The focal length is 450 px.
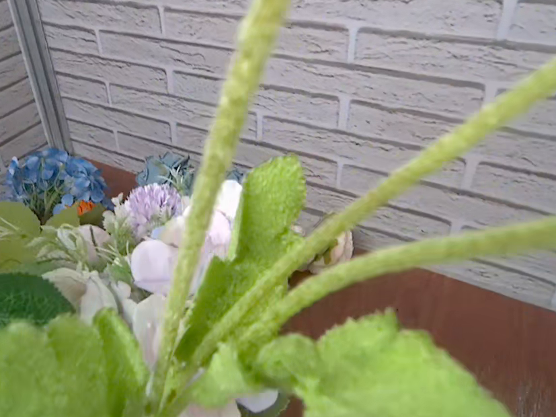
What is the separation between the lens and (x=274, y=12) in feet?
0.210

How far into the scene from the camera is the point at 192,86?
2.422 feet

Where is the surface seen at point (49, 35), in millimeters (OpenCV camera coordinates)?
(-441, -311, 822)

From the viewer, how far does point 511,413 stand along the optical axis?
1.669 feet

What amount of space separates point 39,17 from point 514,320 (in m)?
0.905

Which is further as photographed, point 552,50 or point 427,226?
point 427,226

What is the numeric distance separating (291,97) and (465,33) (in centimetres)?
24.3

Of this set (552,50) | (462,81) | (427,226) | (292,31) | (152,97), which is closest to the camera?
(552,50)

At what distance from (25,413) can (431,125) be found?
0.598 meters

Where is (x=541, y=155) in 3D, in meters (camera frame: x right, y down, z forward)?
(0.313, -0.061, 0.567)

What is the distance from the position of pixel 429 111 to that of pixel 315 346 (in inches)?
21.85

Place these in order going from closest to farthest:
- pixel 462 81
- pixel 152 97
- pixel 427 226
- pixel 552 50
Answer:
pixel 552 50 < pixel 462 81 < pixel 427 226 < pixel 152 97

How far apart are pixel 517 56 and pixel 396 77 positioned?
135 mm

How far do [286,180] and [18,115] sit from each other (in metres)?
0.905

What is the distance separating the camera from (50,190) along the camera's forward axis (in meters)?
0.682

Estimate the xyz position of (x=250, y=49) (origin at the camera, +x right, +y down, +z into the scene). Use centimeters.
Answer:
(-0.4, -2.3, 6.7)

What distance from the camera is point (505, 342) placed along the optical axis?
57.9 centimetres

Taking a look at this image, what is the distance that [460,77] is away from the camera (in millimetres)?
559

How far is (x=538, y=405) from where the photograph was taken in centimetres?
51.6

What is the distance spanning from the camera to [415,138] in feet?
2.045

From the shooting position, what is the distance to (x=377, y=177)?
26.68 inches

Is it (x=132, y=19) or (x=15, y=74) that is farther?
(x=15, y=74)

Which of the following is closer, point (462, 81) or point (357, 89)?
point (462, 81)
